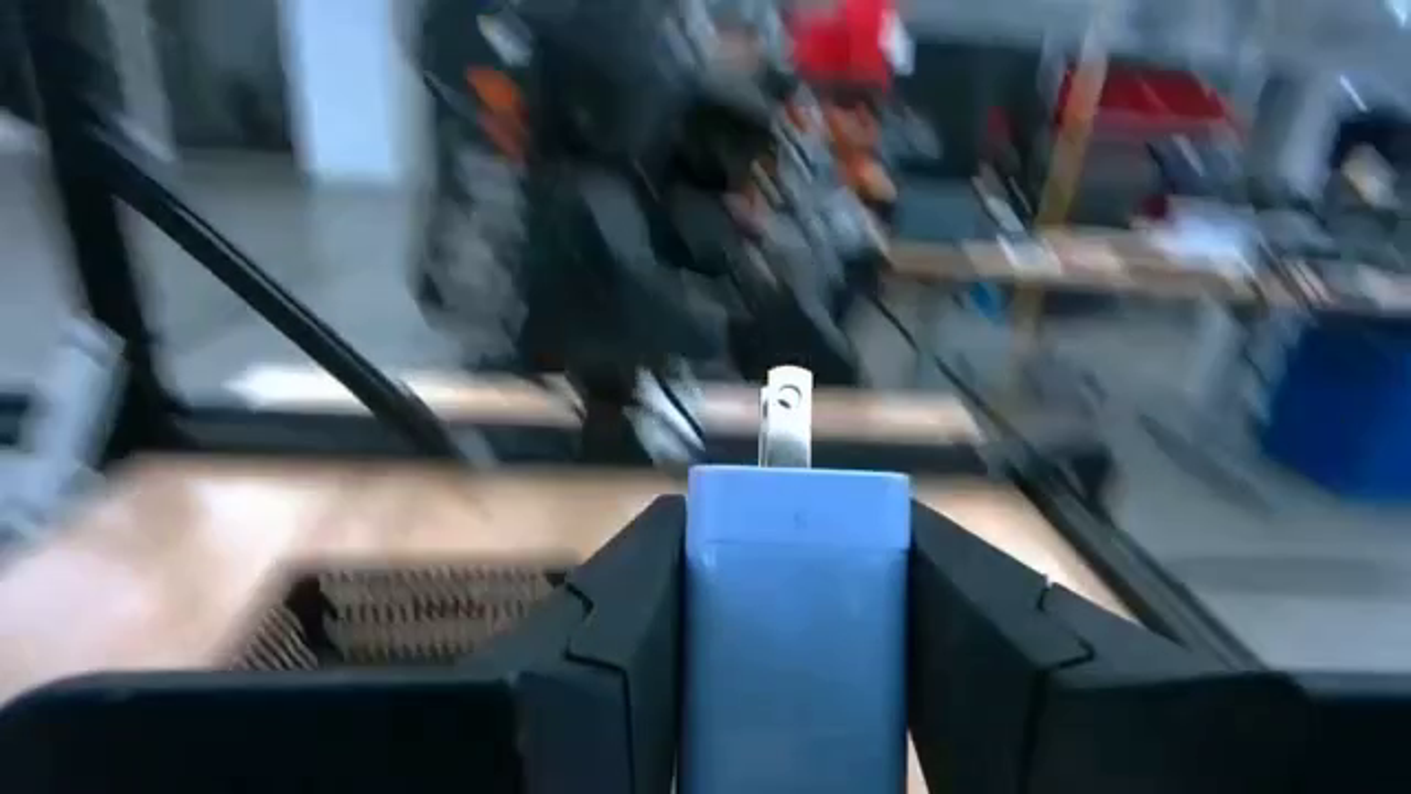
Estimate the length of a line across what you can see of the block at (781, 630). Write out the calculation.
True size ≈ 2.6 cm
Opposite edges: (687, 629), (905, 633)
Apparent size = √((905 - 687)² + (633 - 629)²) = 218 px
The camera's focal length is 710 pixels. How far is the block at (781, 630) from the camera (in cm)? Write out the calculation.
Distance = focal length × true size / apparent size = 710 × 2.6 / 218 = 8.5 cm
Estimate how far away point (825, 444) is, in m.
0.629
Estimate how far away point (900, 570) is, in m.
0.087
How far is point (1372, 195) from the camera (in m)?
3.421
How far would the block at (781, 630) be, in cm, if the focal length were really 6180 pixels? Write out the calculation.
Distance = focal length × true size / apparent size = 6180 × 2.6 / 218 = 73.7 cm
